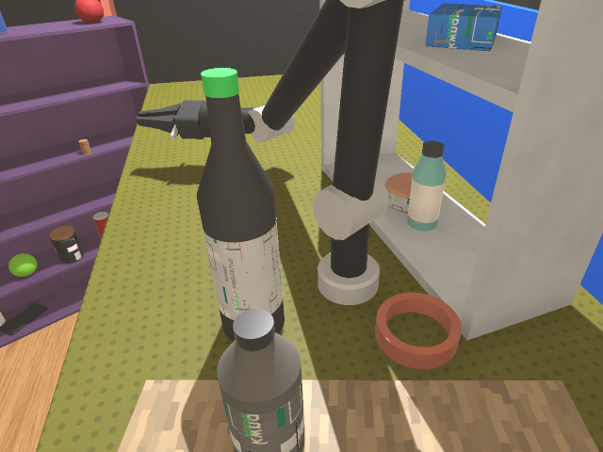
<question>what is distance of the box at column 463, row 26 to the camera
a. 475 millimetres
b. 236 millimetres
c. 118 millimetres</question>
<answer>a. 475 millimetres</answer>
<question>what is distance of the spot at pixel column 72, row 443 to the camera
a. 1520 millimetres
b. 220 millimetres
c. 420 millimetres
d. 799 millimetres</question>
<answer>c. 420 millimetres</answer>
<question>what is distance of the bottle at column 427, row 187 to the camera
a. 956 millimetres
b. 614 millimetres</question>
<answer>b. 614 millimetres</answer>
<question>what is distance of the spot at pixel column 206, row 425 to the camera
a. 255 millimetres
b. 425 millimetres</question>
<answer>b. 425 millimetres</answer>
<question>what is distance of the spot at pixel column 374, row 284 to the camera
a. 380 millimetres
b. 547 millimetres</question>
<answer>b. 547 millimetres</answer>
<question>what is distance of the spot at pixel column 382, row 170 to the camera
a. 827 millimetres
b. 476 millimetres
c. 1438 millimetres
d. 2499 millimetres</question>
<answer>a. 827 millimetres</answer>
